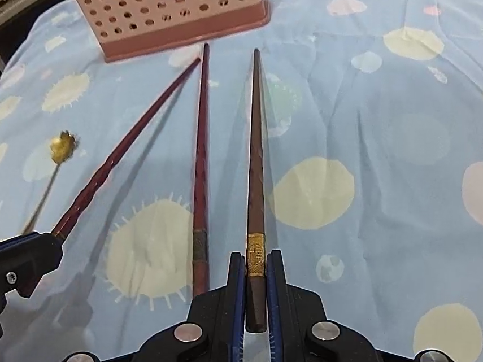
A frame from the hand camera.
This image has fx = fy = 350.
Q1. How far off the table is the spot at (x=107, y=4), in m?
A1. Its height is 0.061 m.

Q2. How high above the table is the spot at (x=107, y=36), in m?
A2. It's 0.025 m up.

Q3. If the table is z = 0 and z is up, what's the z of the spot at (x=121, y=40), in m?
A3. Its height is 0.017 m.

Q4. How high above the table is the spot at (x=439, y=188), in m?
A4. It's 0.000 m up.

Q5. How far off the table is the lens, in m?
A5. The camera is at 0.157 m.

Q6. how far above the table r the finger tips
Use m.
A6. The drop is 0.035 m.

